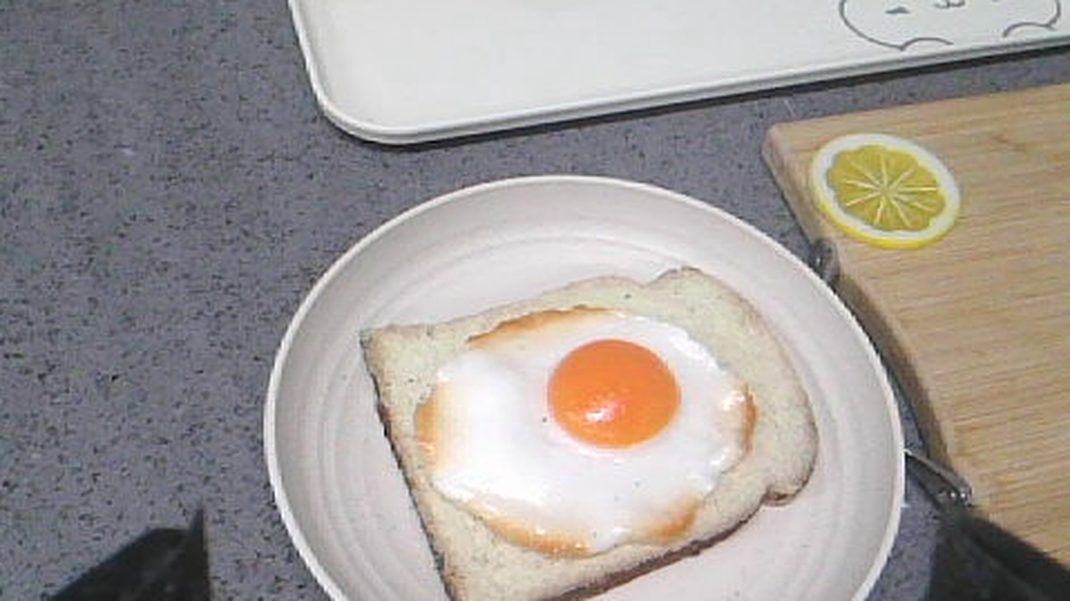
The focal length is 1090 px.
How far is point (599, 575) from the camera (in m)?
0.32
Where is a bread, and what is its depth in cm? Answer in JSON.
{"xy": [503, 586], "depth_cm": 31.2}
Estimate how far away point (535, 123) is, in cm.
44.7
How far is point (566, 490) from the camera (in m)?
0.32
